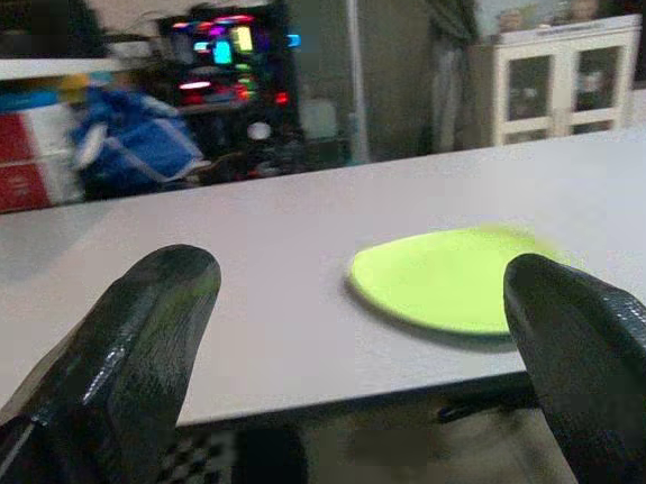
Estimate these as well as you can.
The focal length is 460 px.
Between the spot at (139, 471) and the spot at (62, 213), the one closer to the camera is the spot at (139, 471).
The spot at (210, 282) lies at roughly 9.8 cm from the camera.
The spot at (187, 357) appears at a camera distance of 8.5 cm.
